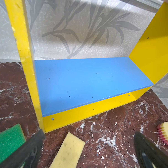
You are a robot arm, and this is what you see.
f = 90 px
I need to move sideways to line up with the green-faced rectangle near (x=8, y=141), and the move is 23 cm to the left.
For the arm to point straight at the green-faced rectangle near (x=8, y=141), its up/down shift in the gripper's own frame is 18 cm down.
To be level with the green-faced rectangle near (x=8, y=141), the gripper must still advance 12 cm.
